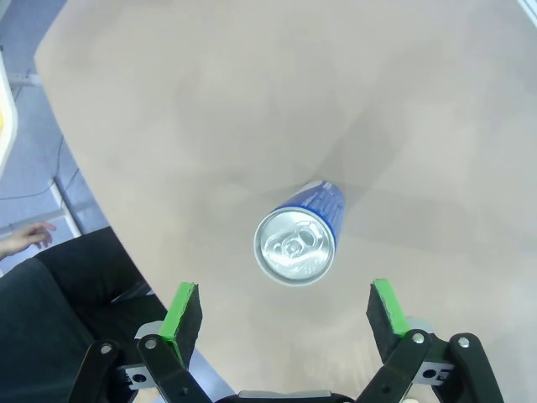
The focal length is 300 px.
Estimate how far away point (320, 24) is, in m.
0.266
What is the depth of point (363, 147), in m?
0.281
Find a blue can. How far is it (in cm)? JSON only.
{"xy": [295, 239], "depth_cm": 18.0}
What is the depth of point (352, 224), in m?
0.300
